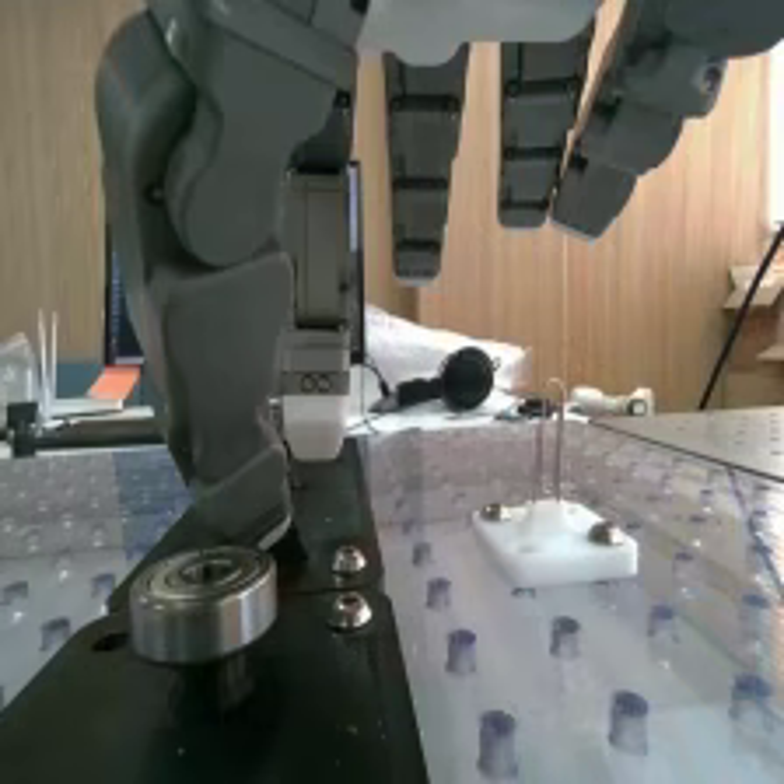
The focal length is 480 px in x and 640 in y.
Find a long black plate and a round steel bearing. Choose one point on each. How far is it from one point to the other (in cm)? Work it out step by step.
Long black plate: pixel (334, 719), depth ≈ 7.5 cm
Round steel bearing: pixel (204, 603), depth ≈ 7.5 cm
Difference in the image plane ≈ 2.5 cm
Depth difference = 7.5 − 7.5 = 0.0 cm
Total distance = √(difference in the image plane² + depth difference²) = √(2.5² + 0.0²) = 2.5 cm
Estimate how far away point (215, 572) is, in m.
0.09
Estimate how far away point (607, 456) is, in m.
0.27
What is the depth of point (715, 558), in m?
0.14
